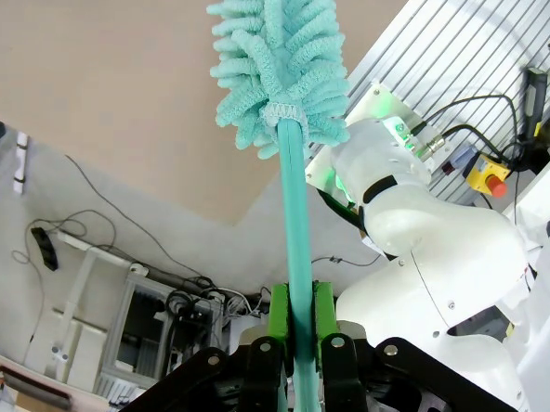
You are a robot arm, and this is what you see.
1. Work out how much farther the spot at pixel [278, 278] lies from the camera than the spot at pixel [93, 75] does. In mm, please. Answer in JSON.
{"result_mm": 1570}
2. Work out how much farther the spot at pixel [10, 295] lies from the camera than the spot at pixel [473, 183] does. In mm, please. Answer in JSON.
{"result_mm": 1464}
3. Work out how much farther the spot at pixel [416, 31] lies from the camera than the spot at pixel [467, 265] does. In mm, please. Answer in JSON.
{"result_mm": 180}
4. Let me know the depth of the spot at pixel [344, 208]. In mm, please. Answer in JSON.
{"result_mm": 620}
5. Estimate the true distance between the spot at pixel [473, 183] and the spot at pixel [93, 75]. In mm, please. Answer in JSON.
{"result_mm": 744}
